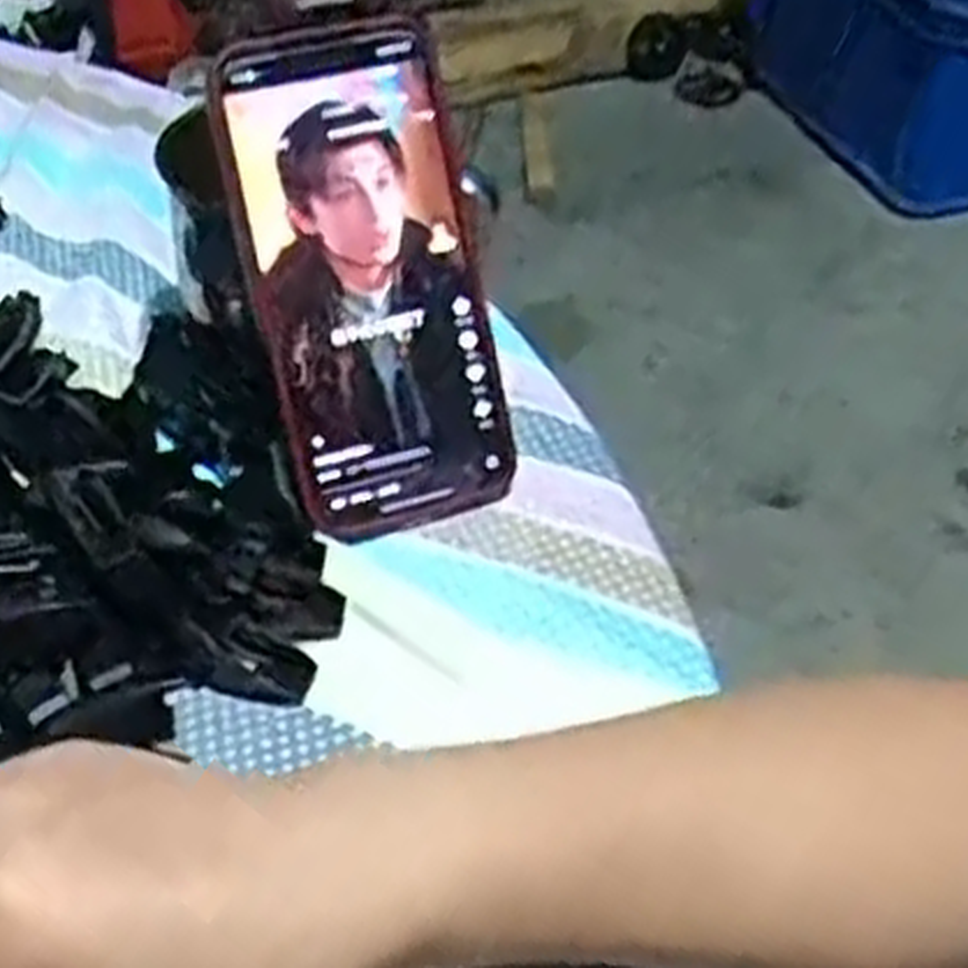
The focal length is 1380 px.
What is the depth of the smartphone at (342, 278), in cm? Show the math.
Opposite edges: (311, 25), (418, 525)
Actual span parallel to the image plane ≈ 16.6 cm
Span in the image = √((418 − 311)² + (525 − 25)²) = 511 px
Distance from the camera = focal length × actual span / span in the image = 1380 × 16.6 / 511 = 44.8 cm
